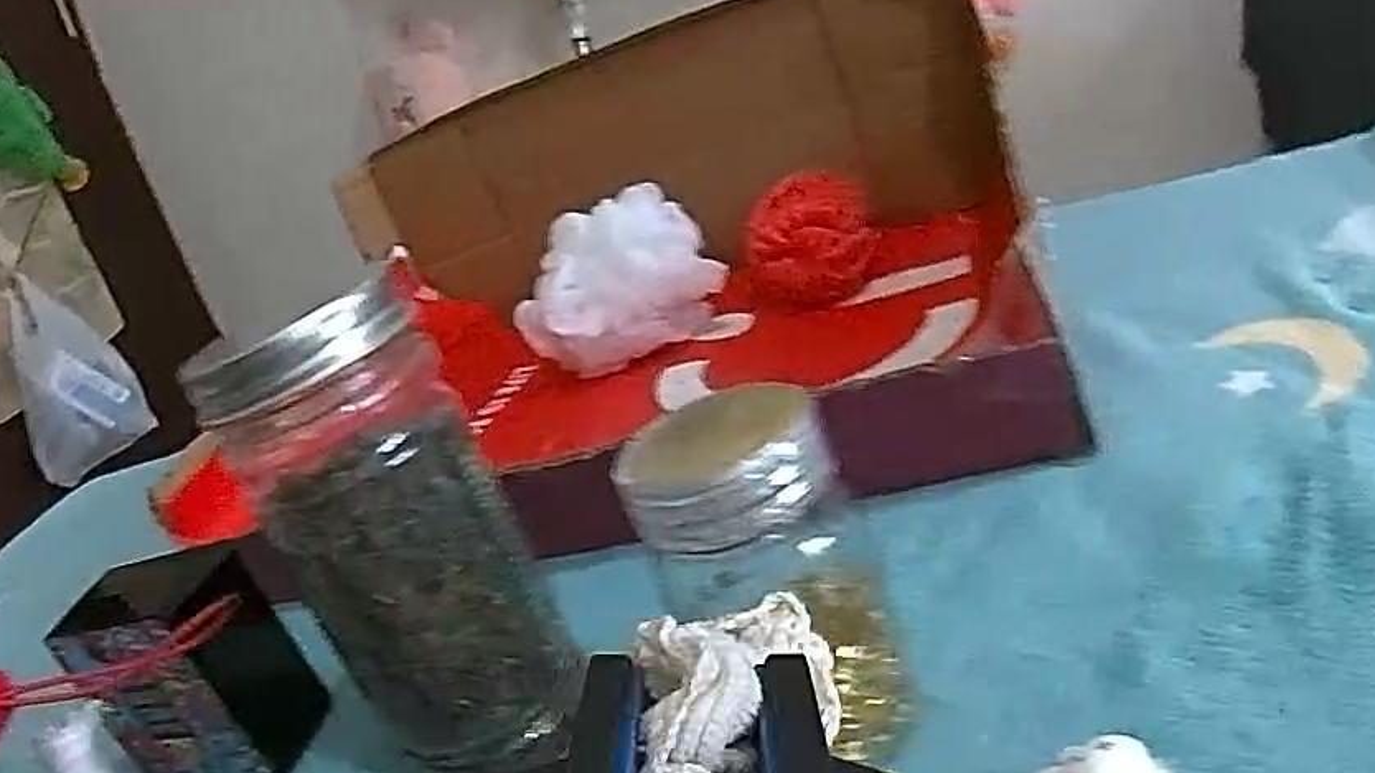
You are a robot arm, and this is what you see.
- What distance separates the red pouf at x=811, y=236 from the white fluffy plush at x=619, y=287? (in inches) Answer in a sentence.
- The 3D distance between the red pouf at x=811, y=236 and the white fluffy plush at x=619, y=287 comes to 3.5 inches.
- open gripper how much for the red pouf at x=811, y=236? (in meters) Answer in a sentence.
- To grasp the red pouf at x=811, y=236, the gripper must open about 0.060 meters.
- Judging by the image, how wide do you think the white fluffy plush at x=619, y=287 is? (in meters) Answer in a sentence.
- Measured across, the white fluffy plush at x=619, y=287 comes to 0.096 meters.
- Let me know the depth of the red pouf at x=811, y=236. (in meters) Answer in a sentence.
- Measured from the camera, the red pouf at x=811, y=236 is 0.451 meters away.
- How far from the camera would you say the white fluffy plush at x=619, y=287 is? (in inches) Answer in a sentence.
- The white fluffy plush at x=619, y=287 is at a depth of 17.8 inches.
